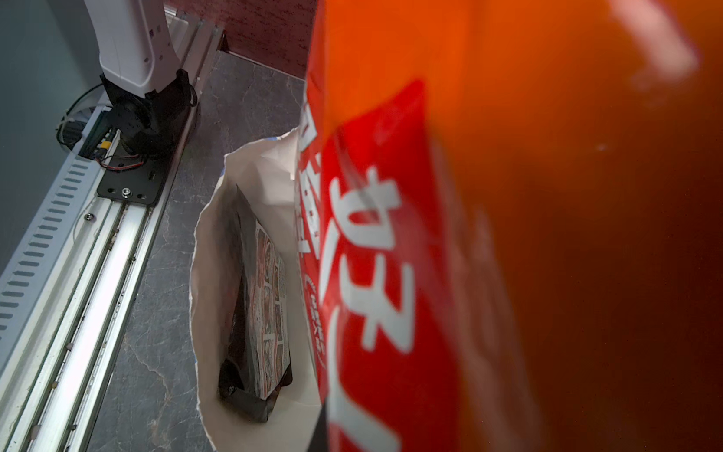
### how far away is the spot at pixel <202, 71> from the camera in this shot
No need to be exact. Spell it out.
Five hundred forty-five millimetres.

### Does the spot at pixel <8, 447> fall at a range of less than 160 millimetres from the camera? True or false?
False.

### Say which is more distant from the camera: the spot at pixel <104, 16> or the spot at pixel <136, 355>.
The spot at pixel <136, 355>.

